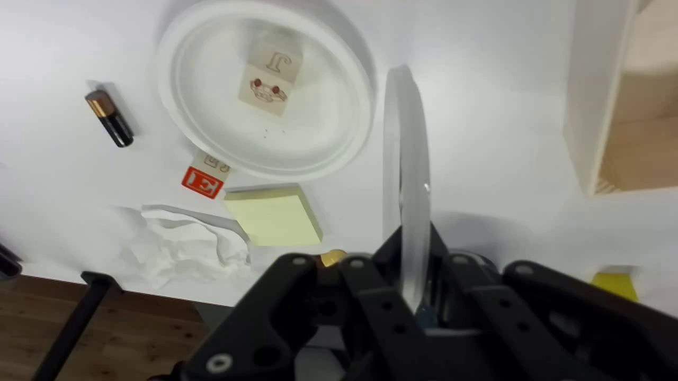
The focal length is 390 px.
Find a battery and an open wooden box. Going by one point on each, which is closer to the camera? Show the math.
Battery: pixel (110, 119), depth: about 30.3 cm
Open wooden box: pixel (596, 106), depth: about 20.7 cm
Comparison: 20.7 < 30.3
Closer: open wooden box
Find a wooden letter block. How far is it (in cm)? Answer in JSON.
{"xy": [270, 79], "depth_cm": 24.5}
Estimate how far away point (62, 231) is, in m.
0.480
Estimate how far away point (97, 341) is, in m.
2.017
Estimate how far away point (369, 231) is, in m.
0.401
